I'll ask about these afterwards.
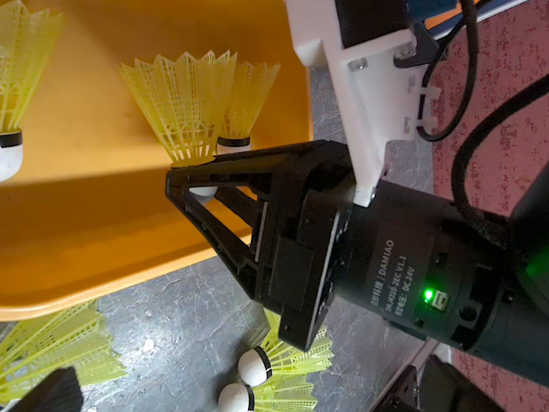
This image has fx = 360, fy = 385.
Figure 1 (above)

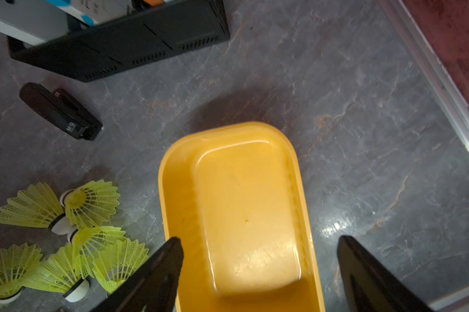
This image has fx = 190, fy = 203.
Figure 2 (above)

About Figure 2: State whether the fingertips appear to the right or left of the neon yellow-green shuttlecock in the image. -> Right
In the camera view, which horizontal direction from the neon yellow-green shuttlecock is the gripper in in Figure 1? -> Right
